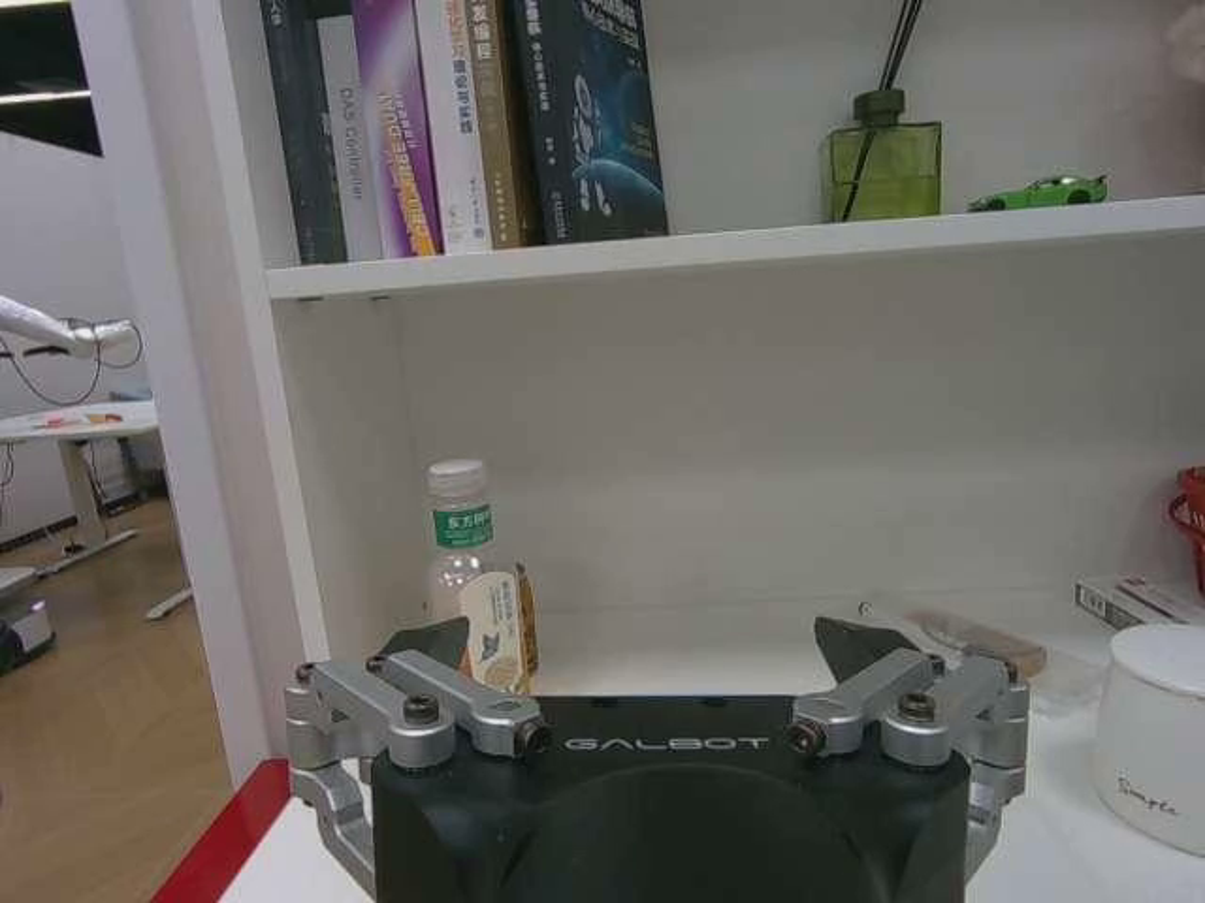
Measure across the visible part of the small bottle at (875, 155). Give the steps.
Actual size ≈ 9.4 cm
Edges: (823, 155), (940, 155)
Size in pixels = 940 - 823 = 117 px
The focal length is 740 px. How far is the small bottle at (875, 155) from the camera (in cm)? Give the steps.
Distance from the camera = focal length × actual size / size in pixels = 740 × 9.4 / 117 = 59.5 cm
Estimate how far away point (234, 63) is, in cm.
44.5
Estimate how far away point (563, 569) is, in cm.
75.3
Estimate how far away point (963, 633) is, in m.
0.62
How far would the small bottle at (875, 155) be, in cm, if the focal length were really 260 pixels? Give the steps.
Distance from the camera = focal length × actual size / size in pixels = 260 × 9.4 / 117 = 20.9 cm
